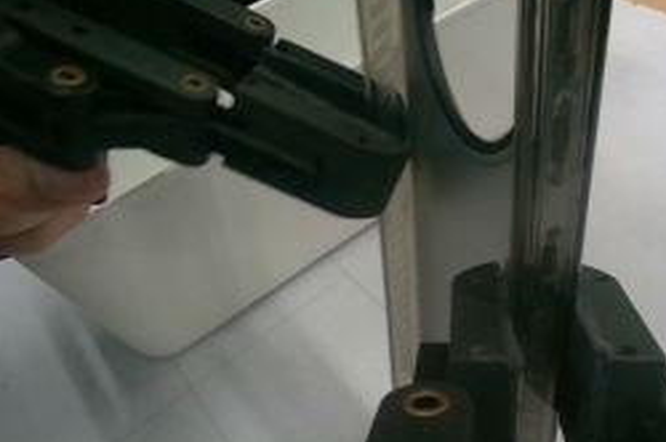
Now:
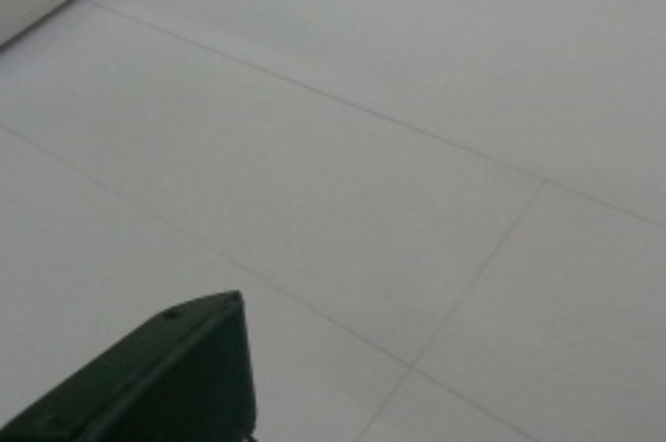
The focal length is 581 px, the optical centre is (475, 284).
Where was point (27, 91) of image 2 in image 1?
[258, 392]
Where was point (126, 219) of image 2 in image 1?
out of view
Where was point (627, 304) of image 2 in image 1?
out of view
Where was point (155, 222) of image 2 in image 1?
out of view
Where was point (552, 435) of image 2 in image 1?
out of view
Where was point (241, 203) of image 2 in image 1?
out of view
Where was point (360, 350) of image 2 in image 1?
out of view
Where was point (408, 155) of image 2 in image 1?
out of view
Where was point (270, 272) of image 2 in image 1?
out of view
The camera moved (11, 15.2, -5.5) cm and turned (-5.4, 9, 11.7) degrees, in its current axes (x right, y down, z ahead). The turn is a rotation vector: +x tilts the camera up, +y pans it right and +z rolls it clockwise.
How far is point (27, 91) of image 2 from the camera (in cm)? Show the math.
Same point in image 1: (258, 392)
Lens distortion: small
Without the rotation = (258, 392) rotated by (5.4, -9, -11.7) degrees = (175, 395)
Disparity in y = 395 - 91 = 304 px
Pixels from centre = 395 - 284 = 111 px
Depth = (focal length * move down - pixels from centre * move ahead) / disparity = (581 * 15.2 - 111 * (-5.5)) / 304 = (8831.2 - (-610.5)) / 304 = 9441.7 / 304 = 31.1 cm
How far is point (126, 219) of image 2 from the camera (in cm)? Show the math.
Same point in image 1: out of view, so can't triangulate
Depth by eye: about 25.3 cm
